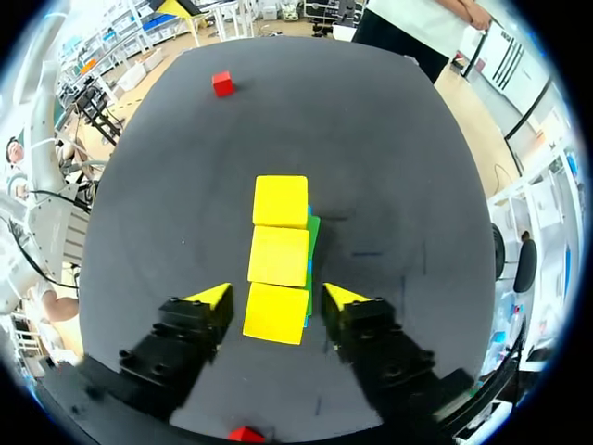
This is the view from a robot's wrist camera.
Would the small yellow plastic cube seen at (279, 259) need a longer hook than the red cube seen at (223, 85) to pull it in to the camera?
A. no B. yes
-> A
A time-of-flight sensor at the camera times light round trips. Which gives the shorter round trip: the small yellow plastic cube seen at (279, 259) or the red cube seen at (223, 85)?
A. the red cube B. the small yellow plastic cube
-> B
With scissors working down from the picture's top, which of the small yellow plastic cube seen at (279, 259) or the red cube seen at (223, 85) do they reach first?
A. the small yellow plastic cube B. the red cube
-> B
